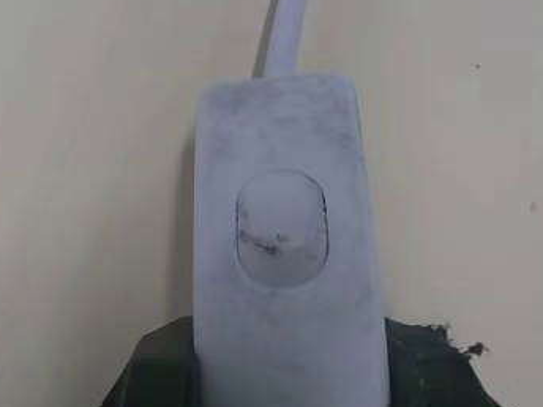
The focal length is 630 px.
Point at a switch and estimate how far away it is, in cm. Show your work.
Position in the image: (286, 283)
Edge pixels: (237, 228), (327, 228)
Apparent size = 327 - 237 = 90 px
Physical size ≈ 1.2 cm
Depth = focal length · physical size / apparent size = 630 · 1.2 / 90 = 8.4 cm
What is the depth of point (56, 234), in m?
0.11
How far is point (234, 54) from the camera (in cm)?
12.5
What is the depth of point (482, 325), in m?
0.10
